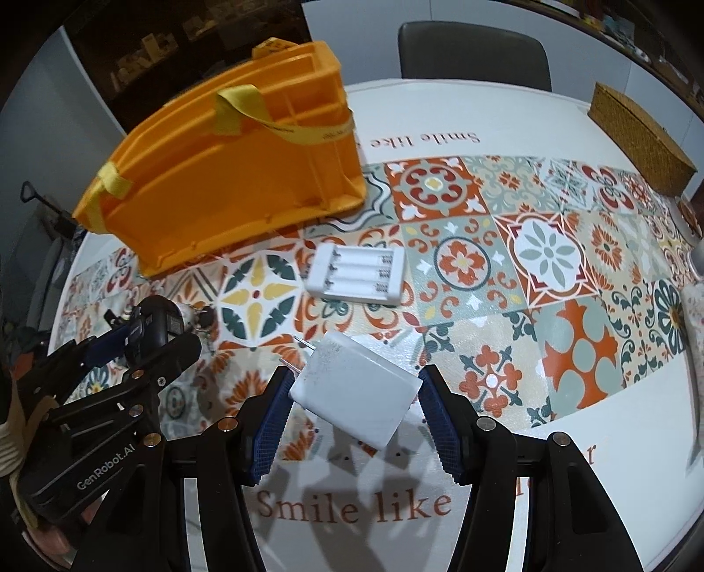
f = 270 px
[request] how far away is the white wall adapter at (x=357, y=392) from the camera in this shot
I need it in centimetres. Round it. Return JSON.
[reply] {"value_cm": 10}
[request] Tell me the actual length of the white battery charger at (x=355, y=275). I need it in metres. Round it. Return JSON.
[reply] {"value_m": 0.08}
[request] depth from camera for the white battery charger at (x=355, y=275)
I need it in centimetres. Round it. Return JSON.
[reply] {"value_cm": 22}
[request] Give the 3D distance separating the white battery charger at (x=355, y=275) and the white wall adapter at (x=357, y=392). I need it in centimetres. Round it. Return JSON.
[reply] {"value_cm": 13}
